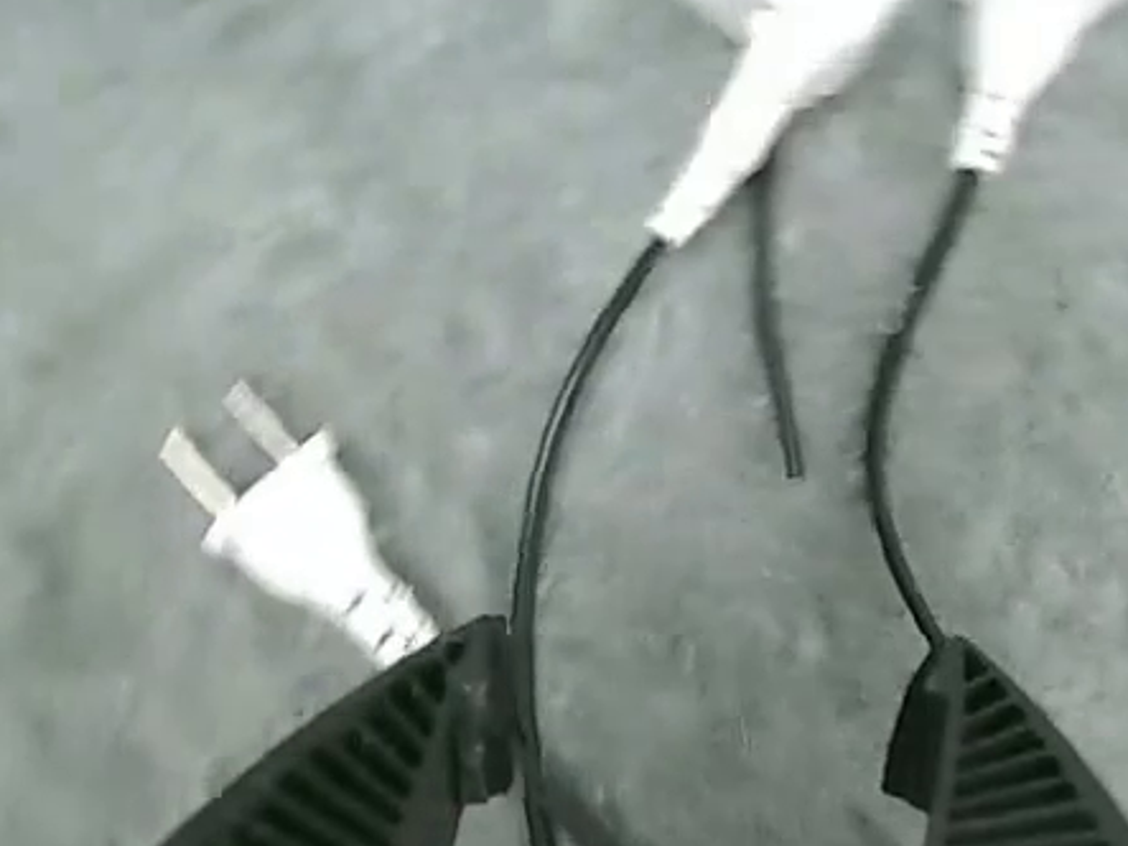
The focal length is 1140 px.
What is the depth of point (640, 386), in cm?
21.2
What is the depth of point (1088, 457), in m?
0.242
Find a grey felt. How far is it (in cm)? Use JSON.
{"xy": [80, 166], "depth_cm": 18.5}
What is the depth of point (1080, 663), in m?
0.241
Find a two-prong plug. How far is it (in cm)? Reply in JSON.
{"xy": [296, 531], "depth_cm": 19.0}
